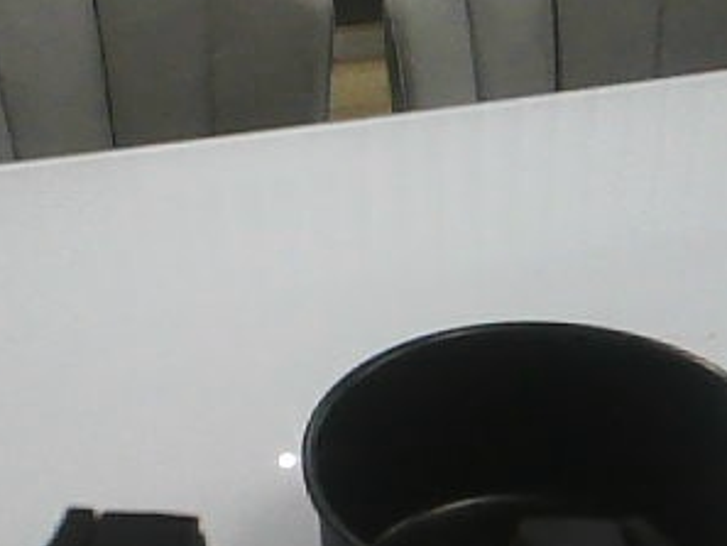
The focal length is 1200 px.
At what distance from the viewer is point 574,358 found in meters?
0.477

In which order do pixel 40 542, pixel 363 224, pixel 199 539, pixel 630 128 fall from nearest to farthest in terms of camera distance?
1. pixel 199 539
2. pixel 40 542
3. pixel 363 224
4. pixel 630 128

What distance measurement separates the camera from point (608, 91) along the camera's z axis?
989mm

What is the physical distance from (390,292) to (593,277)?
0.395 feet

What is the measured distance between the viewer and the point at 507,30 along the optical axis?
4.576 feet

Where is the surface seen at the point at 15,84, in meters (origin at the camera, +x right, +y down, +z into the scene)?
(-0.375, -0.203, 1.304)

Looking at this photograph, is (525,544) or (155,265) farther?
(155,265)

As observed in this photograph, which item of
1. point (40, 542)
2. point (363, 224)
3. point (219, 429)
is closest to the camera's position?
point (40, 542)

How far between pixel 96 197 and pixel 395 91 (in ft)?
1.781

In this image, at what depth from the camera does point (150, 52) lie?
1343mm

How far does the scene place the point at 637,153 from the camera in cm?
87.3

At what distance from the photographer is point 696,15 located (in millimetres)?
1385

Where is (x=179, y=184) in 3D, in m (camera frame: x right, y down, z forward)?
(-0.131, -0.063, 0.856)

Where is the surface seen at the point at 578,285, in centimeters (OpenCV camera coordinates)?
(12.6, 0.7, 70.1)

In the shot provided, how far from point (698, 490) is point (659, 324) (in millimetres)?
214

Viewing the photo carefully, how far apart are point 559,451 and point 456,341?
67mm

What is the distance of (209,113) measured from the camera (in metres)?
1.354

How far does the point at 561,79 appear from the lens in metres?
1.438

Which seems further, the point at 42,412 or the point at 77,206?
the point at 77,206

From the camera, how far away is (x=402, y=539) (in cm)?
49.5

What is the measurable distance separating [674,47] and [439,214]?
0.720 m

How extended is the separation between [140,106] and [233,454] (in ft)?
2.831

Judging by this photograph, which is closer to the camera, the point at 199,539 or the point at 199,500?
the point at 199,539
